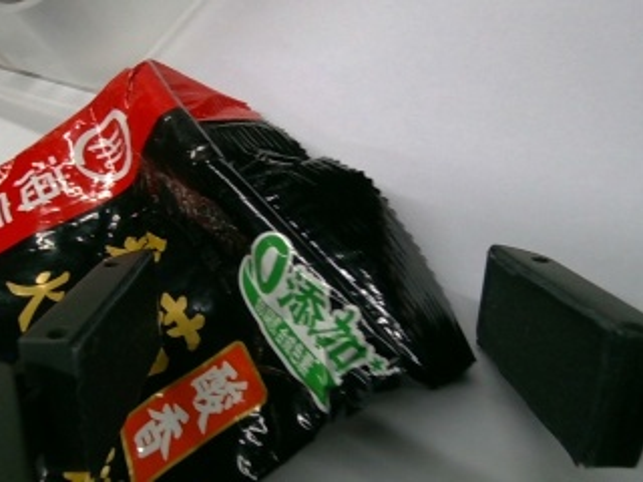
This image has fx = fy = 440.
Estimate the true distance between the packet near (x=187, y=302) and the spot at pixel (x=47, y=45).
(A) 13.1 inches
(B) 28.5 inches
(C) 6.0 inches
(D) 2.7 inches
(C)
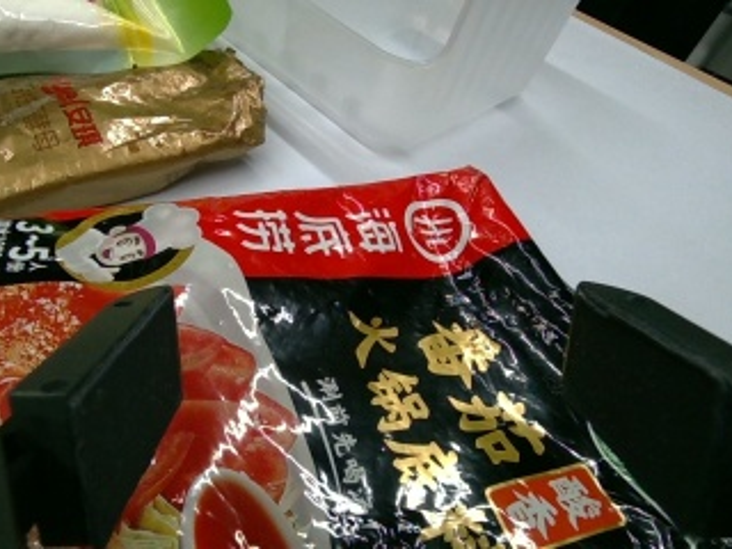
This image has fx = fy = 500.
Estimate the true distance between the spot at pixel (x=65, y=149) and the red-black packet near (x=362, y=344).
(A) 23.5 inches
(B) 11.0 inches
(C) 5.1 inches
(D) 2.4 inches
(C)
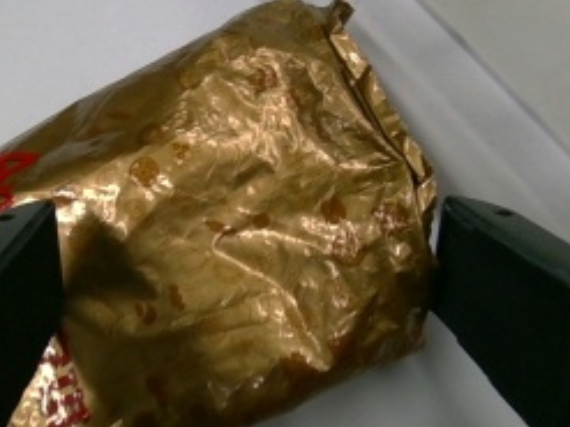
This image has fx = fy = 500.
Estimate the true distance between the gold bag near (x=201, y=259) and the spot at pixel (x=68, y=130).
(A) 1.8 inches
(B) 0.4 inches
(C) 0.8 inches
(A)
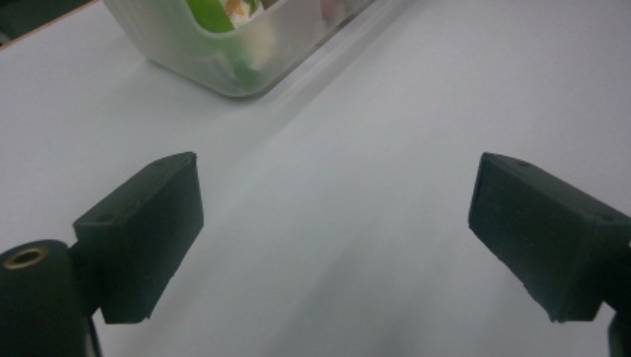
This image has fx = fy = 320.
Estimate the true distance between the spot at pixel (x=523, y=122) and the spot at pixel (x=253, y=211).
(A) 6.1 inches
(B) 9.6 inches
(A)
